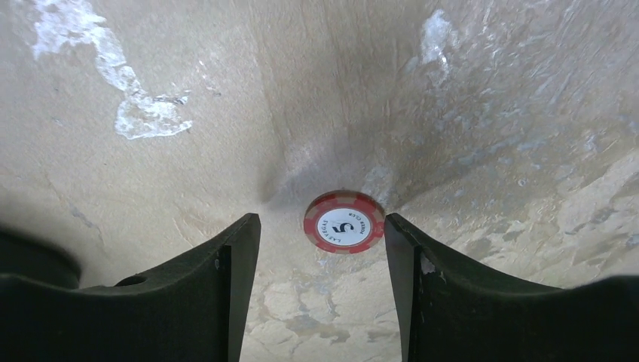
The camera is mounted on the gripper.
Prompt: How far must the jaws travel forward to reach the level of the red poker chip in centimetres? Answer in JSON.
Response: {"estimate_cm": 0.6}

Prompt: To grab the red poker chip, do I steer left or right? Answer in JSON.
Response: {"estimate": "right"}

